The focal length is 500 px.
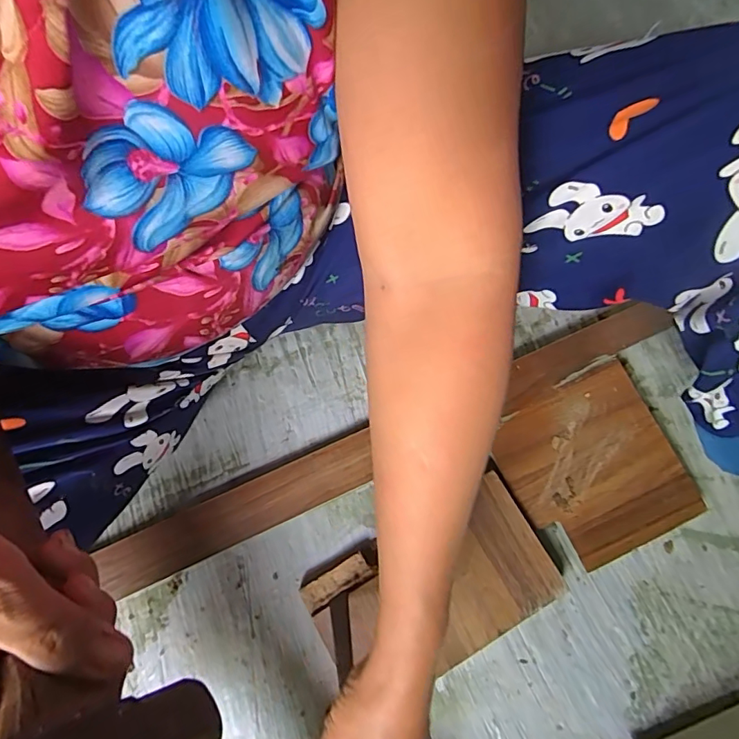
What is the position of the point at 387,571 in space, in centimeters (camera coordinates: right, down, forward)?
(1.0, 10.7, 26.4)

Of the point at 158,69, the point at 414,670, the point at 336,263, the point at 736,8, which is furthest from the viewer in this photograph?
the point at 736,8

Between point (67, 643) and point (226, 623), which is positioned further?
point (226, 623)

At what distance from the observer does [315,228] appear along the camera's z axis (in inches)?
12.54

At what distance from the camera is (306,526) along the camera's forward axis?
1.608 feet

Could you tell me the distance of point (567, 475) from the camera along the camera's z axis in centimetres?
48.5

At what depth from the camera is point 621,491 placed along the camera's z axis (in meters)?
0.482

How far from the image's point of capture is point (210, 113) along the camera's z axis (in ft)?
0.603

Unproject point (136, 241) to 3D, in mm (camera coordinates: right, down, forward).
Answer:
(-102, -56, 217)

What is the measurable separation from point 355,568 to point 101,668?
30.1 centimetres

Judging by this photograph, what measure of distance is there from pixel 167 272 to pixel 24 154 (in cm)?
11.9

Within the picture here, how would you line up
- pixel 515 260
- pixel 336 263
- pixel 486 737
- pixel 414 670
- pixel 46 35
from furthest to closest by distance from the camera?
1. pixel 486 737
2. pixel 336 263
3. pixel 414 670
4. pixel 515 260
5. pixel 46 35

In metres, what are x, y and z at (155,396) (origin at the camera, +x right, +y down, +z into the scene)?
(-0.157, 0.020, 0.364)

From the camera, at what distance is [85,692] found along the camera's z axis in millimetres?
182

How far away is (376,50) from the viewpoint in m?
0.168

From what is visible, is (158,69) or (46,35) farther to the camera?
(158,69)

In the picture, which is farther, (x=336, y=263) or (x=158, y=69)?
(x=336, y=263)

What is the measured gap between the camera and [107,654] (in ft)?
0.621

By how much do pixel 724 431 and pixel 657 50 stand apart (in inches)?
10.39

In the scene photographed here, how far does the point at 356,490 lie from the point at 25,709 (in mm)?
346

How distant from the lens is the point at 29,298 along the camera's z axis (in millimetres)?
217

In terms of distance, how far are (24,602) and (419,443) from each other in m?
0.169

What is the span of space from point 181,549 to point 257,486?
0.094m
